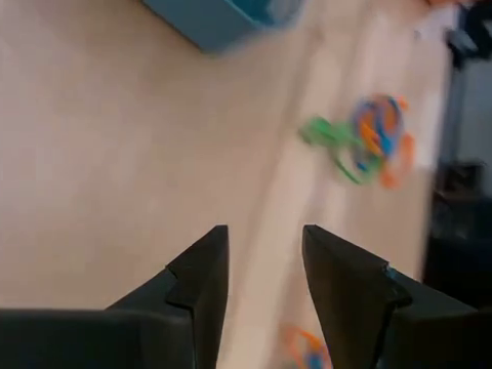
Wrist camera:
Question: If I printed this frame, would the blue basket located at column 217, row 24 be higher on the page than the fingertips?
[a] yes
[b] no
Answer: a

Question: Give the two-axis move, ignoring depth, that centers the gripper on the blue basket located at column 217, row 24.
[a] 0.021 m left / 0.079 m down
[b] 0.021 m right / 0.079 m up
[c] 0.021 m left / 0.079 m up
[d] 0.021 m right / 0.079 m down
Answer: c

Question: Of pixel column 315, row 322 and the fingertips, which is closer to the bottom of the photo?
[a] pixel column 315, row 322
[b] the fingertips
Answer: a

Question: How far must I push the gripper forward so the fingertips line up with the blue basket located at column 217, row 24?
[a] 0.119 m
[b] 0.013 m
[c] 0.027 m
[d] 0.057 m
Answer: a

